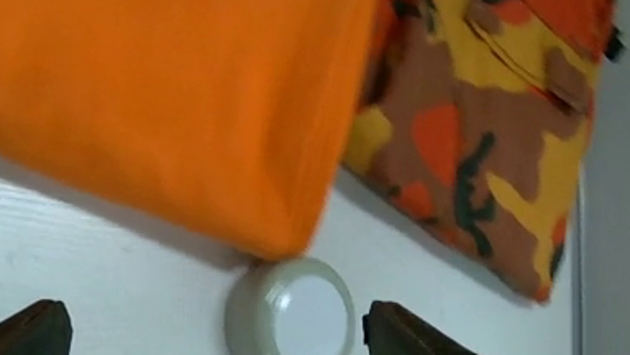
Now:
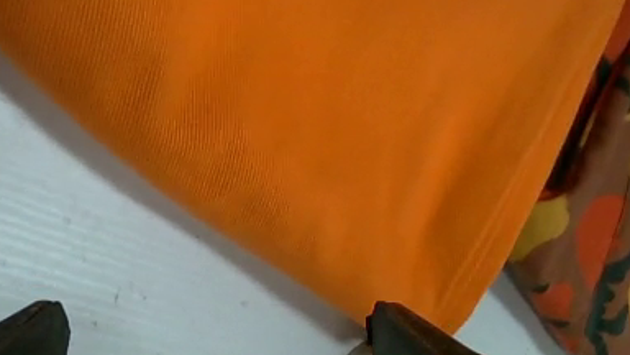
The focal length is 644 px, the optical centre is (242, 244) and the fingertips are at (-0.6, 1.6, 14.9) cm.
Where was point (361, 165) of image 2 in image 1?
[181, 112]
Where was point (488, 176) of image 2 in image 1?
[301, 101]
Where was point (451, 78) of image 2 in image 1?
[244, 31]
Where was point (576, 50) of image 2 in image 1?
out of view
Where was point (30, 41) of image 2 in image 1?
out of view
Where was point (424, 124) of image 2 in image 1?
[230, 71]
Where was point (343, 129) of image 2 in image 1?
[157, 87]
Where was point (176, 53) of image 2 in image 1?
out of view
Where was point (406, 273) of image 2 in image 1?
[252, 193]
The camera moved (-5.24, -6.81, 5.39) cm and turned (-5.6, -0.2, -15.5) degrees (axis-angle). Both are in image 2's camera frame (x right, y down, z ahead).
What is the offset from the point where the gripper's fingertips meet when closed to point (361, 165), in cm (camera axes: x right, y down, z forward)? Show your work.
In image 1: (181, 112)
Lens distortion: small
With the camera's turn undone = (181, 112) rotated by (5.6, 0.2, 15.5) degrees = (229, 34)
Shift in x = 229 - 361 = -132 px
Pixels from centre = 229 - 242 = -13 px
Depth = (focal length × move right - pixels from centre × move ahead) / shift = (644 × (-5.24) - (-13) × 5.39) / (-132) = (-3374.56 - (-70.07)) / (-132) = -3304.49 / (-132) = 25.0 cm
Right of the camera = (x - centre x) × depth / focal length = (361 - 242) × 25.0 / 644 = 4.6 cm
Down from the camera = (y - centre y) × depth / focal length = (165 - 244) × 25.0 / 644 = -3.1 cm
From the fingertips = (right, down, depth) - fingertips = (4.6, -3.1, 25.0) - (-0.6, 1.6, 14.9) = (5.2, -4.7, 10.1) cm
Between the fingers? no
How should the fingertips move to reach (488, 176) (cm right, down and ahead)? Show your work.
In image 1: (301, 101)
Lens distortion: small
With the camera's turn undone = (301, 101) rotated by (5.6, 0.2, 15.5) degrees = (350, 56)
Shift in x = 350 - 488 = -138 px
Pixels from centre = 350 - 242 = 108 px
Depth = (focal length × move right - pixels from centre × move ahead) / shift = (644 × (-5.24) - 108 × 5.39) / (-138) = (-3374.56 - 582.12) / (-138) = -3956.68 / (-138) = 28.7 cm
Right of the camera = (x - centre x) × depth / focal length = (488 - 242) × 28.7 / 644 = 11.0 cm
Down from the camera = (y - centre y) × depth / focal length = (176 - 244) × 28.7 / 644 = -3.0 cm
From the fingertips = (right, down, depth) - fingertips = (11.0, -3.0, 28.7) - (-0.6, 1.6, 14.9) = (11.6, -4.6, 13.8) cm
Between the fingers? no
